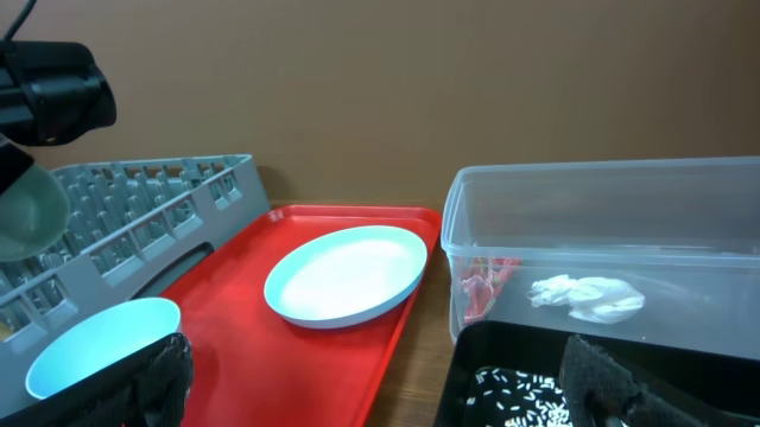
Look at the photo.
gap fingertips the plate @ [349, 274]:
367 mm
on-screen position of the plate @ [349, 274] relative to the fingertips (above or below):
above
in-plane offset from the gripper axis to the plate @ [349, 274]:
34 mm to the left; 186 mm down
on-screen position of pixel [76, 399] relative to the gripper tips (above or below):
below
